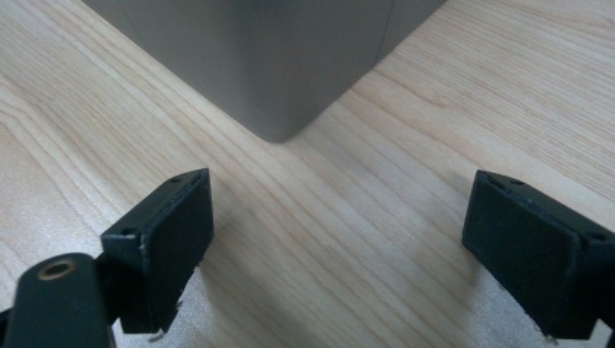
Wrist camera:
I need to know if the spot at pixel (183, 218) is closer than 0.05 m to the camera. no
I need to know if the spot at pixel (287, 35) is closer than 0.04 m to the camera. no
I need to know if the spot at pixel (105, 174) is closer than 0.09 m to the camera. no
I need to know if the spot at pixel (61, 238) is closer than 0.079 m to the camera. no
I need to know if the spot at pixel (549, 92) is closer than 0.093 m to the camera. no
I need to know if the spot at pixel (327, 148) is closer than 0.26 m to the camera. yes
